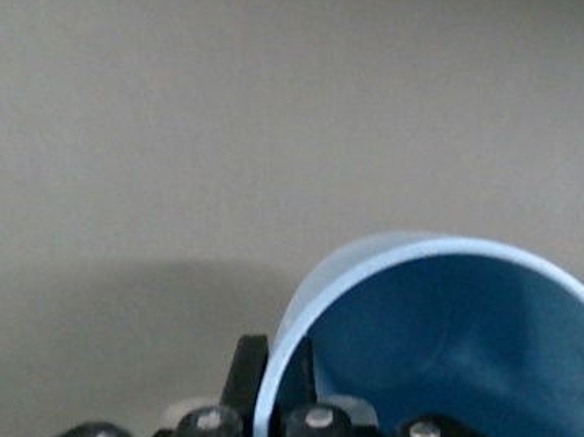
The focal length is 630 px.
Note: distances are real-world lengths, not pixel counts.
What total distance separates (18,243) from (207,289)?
89 millimetres

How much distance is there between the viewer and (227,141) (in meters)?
0.31

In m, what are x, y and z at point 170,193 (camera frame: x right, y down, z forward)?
(-0.058, -0.012, 0.304)

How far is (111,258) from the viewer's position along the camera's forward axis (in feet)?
0.99

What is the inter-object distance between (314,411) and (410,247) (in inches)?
1.57

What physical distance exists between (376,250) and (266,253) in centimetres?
15.7

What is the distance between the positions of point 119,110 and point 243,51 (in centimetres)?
6.5

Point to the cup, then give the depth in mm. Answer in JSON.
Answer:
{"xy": [477, 375], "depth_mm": 199}

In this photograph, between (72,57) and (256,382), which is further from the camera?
(72,57)

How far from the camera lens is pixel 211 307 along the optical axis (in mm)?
310

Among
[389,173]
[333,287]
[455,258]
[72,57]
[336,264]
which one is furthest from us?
[389,173]

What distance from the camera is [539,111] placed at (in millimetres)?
328

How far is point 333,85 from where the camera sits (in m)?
0.31

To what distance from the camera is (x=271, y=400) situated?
0.420 ft

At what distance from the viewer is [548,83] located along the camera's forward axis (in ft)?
1.08

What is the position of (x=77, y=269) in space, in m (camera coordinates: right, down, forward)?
(-0.099, 0.023, 0.300)

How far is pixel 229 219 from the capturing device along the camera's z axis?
0.31 meters
